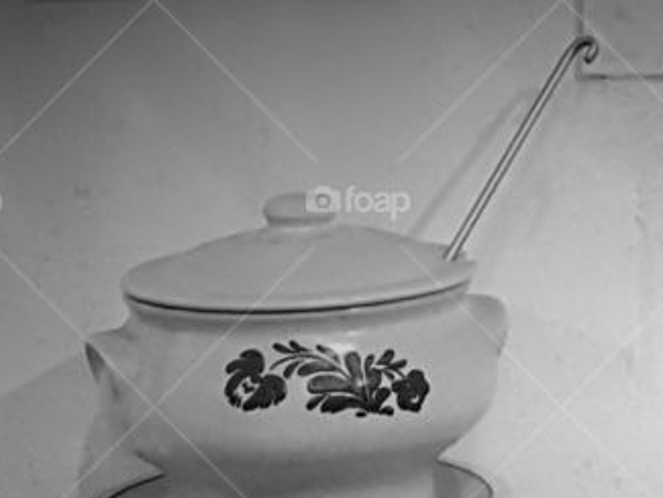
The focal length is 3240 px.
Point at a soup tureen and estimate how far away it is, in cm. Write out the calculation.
Location: (300, 384)
Edge pixels: (117, 429), (504, 331)
Size in pixels = √((504 − 117)² + (429 − 331)²) = 399 px
Actual size ≈ 21.2 cm
Depth = focal length × actual size ÷ size in pixels = 3240 × 21.2 ÷ 399 = 172.2 cm
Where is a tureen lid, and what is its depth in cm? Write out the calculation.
Location: (296, 264)
Edge pixels: (125, 276), (472, 260)
Size in pixels = √((472 − 125)² + (276 − 260)²) = 347 px
Actual size ≈ 18.4 cm
Depth = focal length × actual size ÷ size in pixels = 3240 × 18.4 ÷ 347 = 171.8 cm
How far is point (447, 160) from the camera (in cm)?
193.2
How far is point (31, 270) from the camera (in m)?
1.970
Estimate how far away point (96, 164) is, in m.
1.948
